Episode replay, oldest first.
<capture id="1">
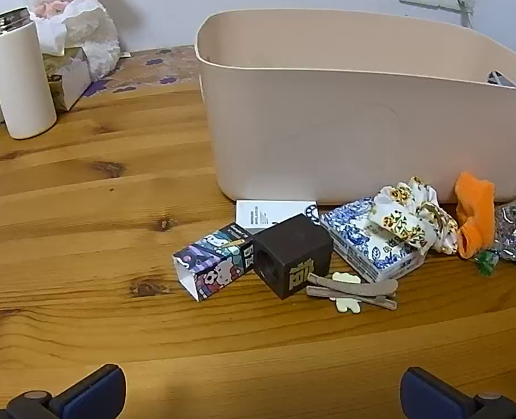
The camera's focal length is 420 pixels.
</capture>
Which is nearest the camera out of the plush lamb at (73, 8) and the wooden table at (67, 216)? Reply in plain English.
That would be the wooden table.
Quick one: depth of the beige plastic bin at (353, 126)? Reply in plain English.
Close to 0.267 m.
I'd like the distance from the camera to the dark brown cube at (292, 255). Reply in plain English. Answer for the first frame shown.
That's 0.241 m.
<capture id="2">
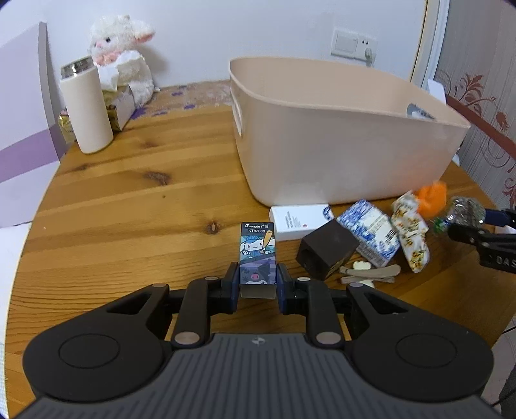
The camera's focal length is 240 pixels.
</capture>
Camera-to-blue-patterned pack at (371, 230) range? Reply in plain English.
I'd say 0.202 m.
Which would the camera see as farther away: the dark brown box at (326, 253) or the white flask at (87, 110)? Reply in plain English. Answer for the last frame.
That's the white flask.
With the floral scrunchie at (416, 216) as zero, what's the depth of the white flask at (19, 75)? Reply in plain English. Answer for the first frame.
0.139 m more distance.
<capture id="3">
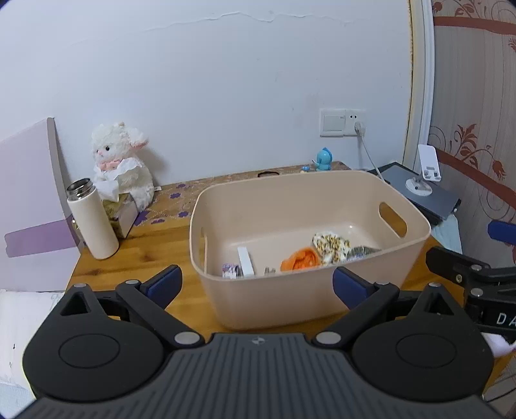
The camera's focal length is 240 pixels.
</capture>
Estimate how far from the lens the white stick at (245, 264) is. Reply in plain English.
Around 0.342 m.
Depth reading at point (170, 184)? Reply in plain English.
0.660 m.
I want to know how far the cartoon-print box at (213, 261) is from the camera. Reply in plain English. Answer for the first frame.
0.249 m, roughly.
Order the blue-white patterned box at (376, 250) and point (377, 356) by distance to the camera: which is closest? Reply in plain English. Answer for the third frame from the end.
Point (377, 356) is nearer the lens.
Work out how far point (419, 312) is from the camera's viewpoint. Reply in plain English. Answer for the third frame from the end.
Estimated at 0.244 m.
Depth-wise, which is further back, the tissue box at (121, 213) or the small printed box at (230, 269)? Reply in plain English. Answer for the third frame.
My answer is the tissue box.
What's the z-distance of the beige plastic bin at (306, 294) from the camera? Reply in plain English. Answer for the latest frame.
That's 0.233 m.
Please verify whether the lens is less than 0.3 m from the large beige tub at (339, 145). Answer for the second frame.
yep
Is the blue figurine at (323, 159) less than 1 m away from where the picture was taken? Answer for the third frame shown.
yep
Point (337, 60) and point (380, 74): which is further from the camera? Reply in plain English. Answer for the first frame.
Point (337, 60), by depth.
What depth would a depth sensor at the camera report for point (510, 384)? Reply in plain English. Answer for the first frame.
About 0.200 m.
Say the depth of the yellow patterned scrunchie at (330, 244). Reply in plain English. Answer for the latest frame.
Around 0.359 m.
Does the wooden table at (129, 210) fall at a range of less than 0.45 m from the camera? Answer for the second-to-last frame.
yep
